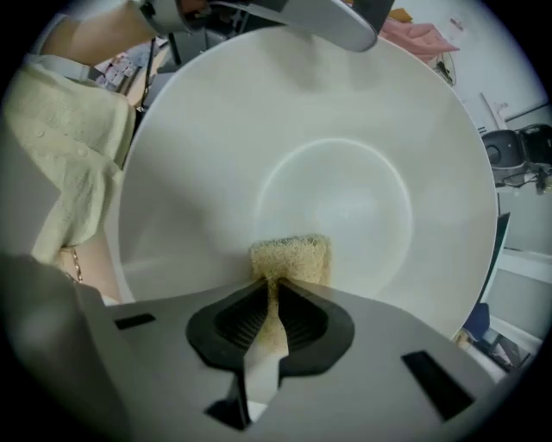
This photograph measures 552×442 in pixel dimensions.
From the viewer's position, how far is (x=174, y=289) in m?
0.146

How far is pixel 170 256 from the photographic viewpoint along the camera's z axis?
0.147 meters

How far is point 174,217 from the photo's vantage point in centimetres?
14.7
